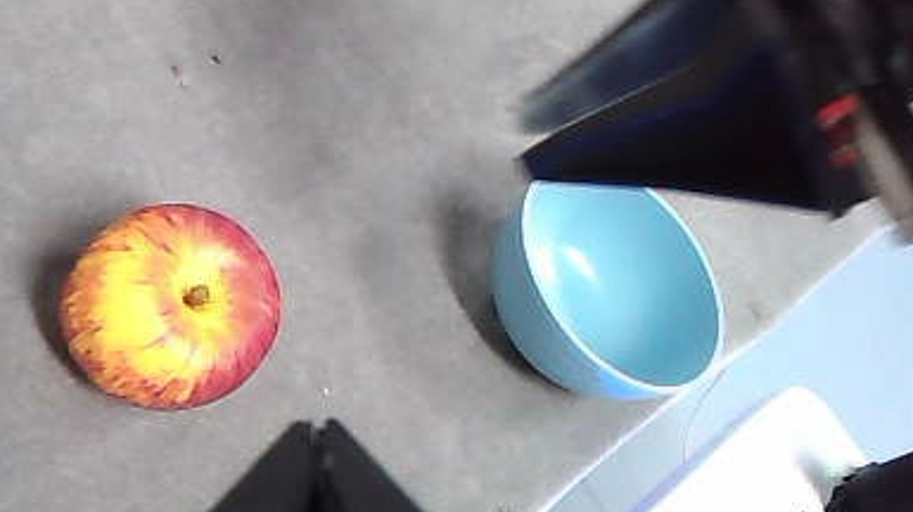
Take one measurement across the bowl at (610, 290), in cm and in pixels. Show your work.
Real size ≈ 11.5 cm
Opposite edges: (491, 287), (719, 298)
Apparent size = sqrt((719 - 491)^2 + (298 - 287)^2) = 228 px
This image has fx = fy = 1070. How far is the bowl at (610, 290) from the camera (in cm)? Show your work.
Distance = focal length * real size / apparent size = 1070 * 11.5 / 228 = 54.0 cm
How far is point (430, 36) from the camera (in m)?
0.597
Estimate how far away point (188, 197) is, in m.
0.466
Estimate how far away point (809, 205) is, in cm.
32.7
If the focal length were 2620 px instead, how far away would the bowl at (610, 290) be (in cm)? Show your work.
Distance = focal length * real size / apparent size = 2620 * 11.5 / 228 = 132.1 cm
